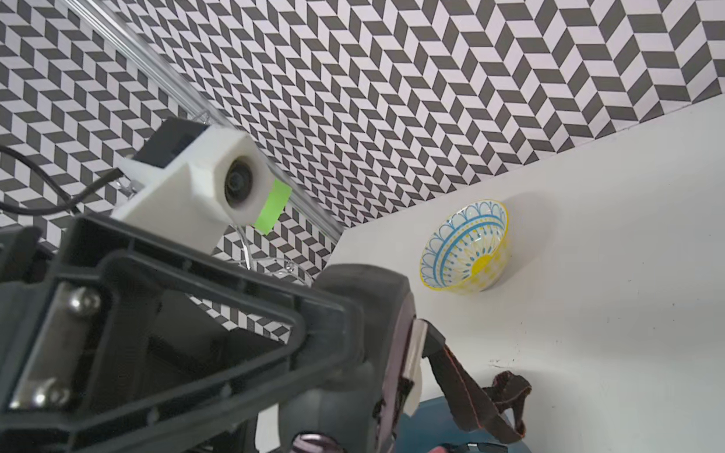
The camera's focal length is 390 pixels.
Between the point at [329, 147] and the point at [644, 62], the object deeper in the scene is the point at [329, 147].
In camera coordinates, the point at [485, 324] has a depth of 15.9 inches.
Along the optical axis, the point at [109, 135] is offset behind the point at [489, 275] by 10.1 inches.
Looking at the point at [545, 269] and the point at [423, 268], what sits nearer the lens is the point at [545, 269].
